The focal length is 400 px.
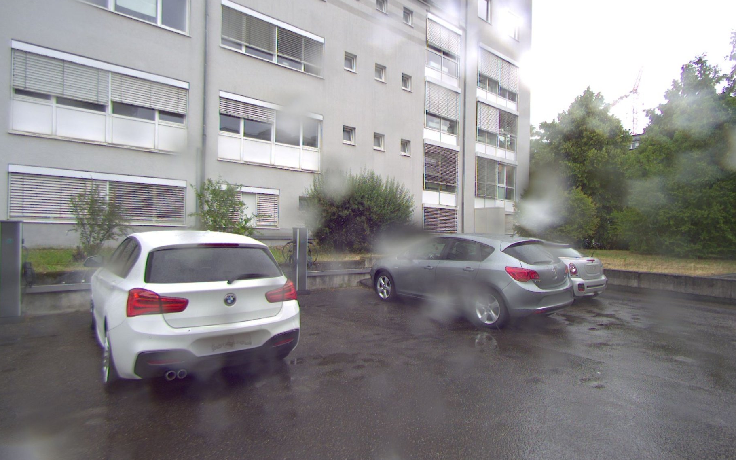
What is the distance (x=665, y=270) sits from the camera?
354 inches

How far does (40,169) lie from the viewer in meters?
10.8

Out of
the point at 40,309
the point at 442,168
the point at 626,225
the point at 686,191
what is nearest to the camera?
the point at 40,309

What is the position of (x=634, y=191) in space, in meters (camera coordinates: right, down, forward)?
(11.55, -1.60, 17.02)

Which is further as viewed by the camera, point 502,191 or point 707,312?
point 502,191

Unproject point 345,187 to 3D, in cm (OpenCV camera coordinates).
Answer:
(-67, -121, 1177)

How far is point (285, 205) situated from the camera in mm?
15367

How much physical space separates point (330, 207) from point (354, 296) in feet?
8.55

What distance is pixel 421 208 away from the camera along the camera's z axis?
2017cm

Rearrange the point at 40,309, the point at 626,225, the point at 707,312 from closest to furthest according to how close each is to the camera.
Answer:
1. the point at 40,309
2. the point at 707,312
3. the point at 626,225

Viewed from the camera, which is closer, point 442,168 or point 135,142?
point 135,142

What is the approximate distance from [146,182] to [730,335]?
606 inches

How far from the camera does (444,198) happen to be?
21.4m

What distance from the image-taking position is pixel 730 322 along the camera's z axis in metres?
6.74

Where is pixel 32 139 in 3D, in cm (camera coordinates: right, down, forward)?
(-884, -230, 1067)

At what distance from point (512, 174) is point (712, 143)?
10.3m

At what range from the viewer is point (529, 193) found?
69.0 ft

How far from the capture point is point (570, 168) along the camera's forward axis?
1232 inches

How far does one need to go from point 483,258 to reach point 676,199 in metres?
14.4

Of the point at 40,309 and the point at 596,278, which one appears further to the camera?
the point at 596,278

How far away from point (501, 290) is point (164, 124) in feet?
38.1

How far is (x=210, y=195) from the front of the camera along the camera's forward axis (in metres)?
11.7

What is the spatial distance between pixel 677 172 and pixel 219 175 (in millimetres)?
17870
